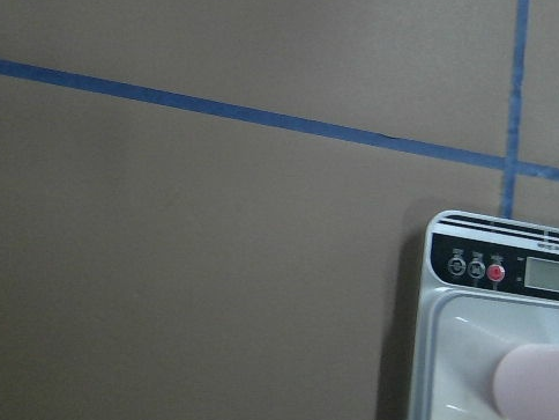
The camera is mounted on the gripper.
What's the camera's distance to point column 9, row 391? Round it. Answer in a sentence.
Measured from the camera, point column 9, row 391 is 34 cm away.
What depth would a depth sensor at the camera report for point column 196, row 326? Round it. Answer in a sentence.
Relative to the camera, point column 196, row 326 sits at a depth of 36 cm.
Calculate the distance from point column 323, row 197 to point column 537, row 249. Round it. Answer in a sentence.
Measured point to point, point column 323, row 197 and point column 537, row 249 are 16 cm apart.
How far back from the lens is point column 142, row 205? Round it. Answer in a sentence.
From where the picture was taken, point column 142, row 205 is about 37 cm away.
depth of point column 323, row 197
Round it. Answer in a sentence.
The depth of point column 323, row 197 is 39 cm.
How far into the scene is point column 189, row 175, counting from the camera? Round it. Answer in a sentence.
Point column 189, row 175 sits 37 cm from the camera.
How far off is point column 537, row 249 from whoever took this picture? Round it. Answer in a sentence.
The estimated depth of point column 537, row 249 from the camera is 39 cm.
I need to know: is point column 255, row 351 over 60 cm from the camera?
No.
